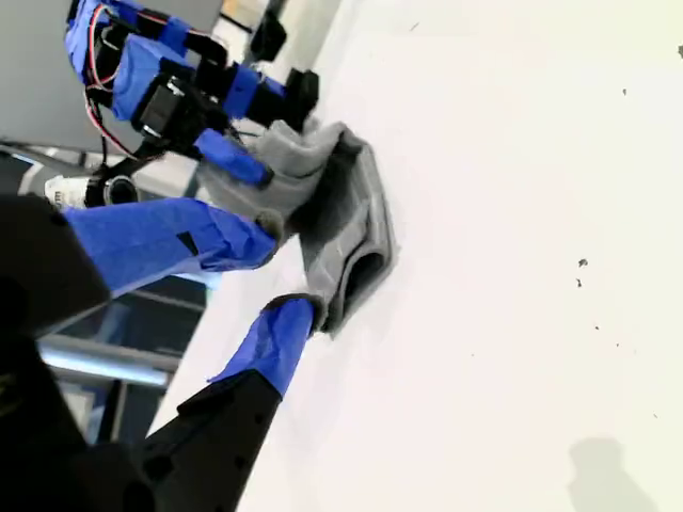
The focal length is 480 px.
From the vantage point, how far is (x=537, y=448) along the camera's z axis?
0.187m

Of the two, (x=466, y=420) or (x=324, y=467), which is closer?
(x=466, y=420)

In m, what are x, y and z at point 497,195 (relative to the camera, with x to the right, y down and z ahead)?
(0.077, -0.030, 0.246)

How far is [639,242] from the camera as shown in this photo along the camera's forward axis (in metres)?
0.176

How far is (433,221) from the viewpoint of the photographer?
11.28 inches

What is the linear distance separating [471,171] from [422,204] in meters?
0.042

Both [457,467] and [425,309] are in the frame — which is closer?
[457,467]

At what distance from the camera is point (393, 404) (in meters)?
0.270

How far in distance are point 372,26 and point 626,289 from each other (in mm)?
370

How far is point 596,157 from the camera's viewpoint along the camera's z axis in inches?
7.97

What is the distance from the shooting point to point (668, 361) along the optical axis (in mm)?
156

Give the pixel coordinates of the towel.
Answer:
(346,229)

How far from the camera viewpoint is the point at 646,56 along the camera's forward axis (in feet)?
0.645

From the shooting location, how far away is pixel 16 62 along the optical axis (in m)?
0.756

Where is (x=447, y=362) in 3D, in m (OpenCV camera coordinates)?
(0.051, 0.053, 0.242)

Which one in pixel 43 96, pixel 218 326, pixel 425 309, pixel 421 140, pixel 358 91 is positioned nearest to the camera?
pixel 425 309

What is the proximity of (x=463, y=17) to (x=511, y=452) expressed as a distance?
27.3 cm

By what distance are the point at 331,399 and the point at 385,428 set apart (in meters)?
0.067
